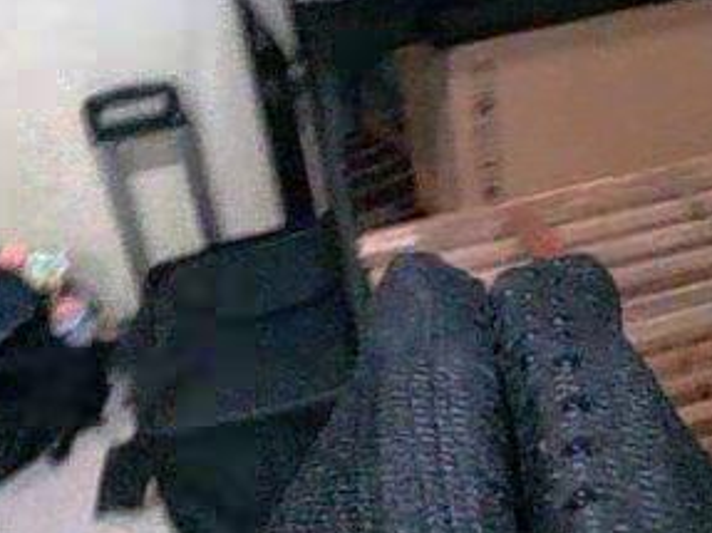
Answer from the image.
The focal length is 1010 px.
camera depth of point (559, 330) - 3.2 in
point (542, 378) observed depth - 2.9 in
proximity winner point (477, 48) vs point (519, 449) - point (519, 449)
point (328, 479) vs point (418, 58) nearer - point (328, 479)
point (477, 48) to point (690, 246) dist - 9.9 in
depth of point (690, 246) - 31.3 in
